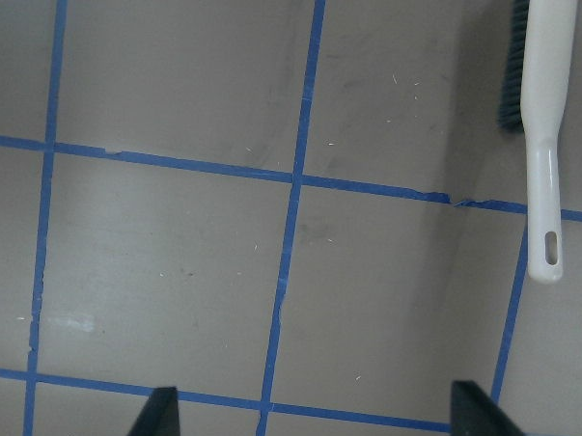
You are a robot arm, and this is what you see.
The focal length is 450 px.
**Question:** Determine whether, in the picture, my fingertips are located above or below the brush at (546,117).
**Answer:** below

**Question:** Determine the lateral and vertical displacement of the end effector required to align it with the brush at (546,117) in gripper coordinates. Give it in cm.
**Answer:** right by 22 / up by 13

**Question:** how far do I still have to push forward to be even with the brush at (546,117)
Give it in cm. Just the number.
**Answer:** 24

